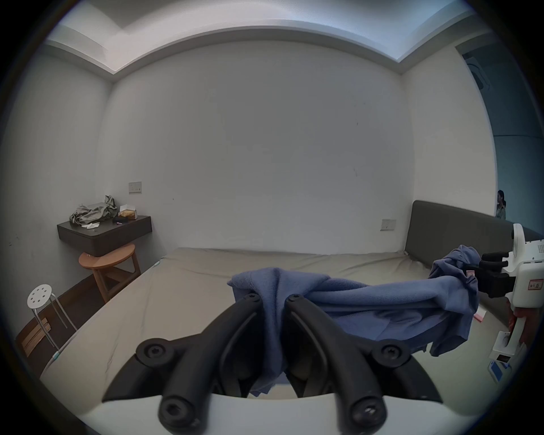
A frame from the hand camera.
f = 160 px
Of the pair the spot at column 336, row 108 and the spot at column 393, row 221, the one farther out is the spot at column 393, row 221.
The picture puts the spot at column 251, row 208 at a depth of 43.8 inches.
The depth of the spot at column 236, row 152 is 40.8 inches.
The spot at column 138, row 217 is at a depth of 40.6 inches.
